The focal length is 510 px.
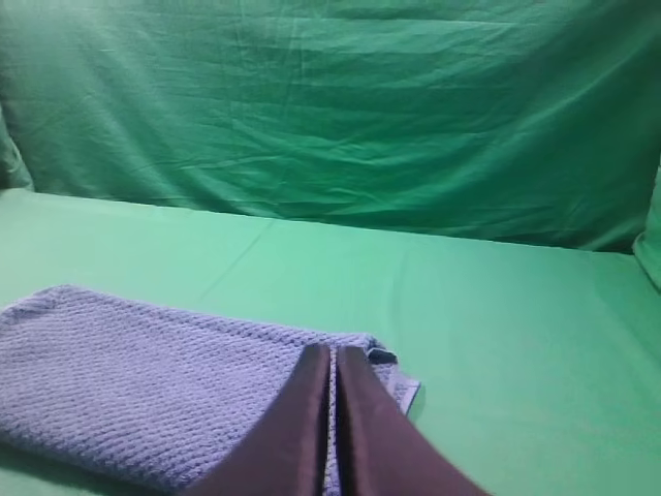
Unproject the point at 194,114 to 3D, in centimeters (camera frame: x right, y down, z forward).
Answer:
(-22.8, -20.3, 85.7)

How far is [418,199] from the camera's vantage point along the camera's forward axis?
79.7 cm

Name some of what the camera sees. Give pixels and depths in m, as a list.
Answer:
- table (516,342): 0.536 m

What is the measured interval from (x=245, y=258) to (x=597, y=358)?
1.471 ft

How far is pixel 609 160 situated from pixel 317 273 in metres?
0.420

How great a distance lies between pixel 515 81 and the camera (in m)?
0.682

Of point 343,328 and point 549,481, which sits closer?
point 549,481

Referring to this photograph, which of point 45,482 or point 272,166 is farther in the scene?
point 272,166

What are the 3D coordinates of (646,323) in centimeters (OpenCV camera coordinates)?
(34.4, 9.7, 56.0)

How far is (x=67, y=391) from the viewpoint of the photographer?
0.449 metres

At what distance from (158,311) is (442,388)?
30.2 centimetres

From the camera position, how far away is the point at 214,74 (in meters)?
0.817

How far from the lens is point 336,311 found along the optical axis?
595 millimetres

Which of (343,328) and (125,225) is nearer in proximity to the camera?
(343,328)

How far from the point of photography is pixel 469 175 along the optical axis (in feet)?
2.482

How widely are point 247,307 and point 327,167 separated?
1.003ft

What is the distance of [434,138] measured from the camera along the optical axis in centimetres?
74.9

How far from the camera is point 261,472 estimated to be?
6.9 centimetres
